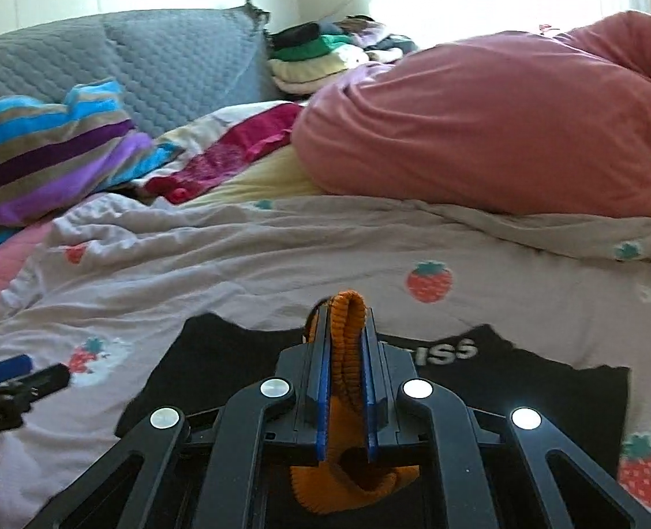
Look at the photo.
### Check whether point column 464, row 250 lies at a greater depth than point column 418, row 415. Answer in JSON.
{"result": true}

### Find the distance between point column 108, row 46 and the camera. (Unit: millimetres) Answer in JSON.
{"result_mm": 848}

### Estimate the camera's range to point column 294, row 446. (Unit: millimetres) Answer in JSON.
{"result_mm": 67}

